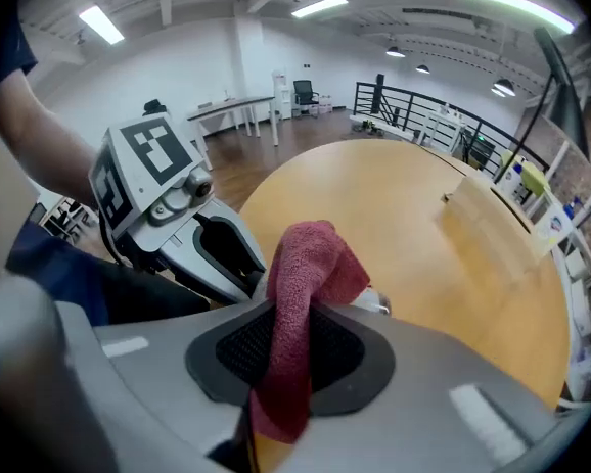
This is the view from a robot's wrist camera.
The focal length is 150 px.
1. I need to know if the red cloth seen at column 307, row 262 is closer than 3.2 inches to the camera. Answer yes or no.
no
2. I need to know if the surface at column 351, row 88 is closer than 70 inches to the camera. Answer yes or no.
no
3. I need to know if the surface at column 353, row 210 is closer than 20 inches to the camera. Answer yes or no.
yes
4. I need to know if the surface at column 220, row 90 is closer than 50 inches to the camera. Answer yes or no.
no
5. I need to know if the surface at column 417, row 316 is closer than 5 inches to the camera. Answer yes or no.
no
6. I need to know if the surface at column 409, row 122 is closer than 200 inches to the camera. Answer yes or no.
yes
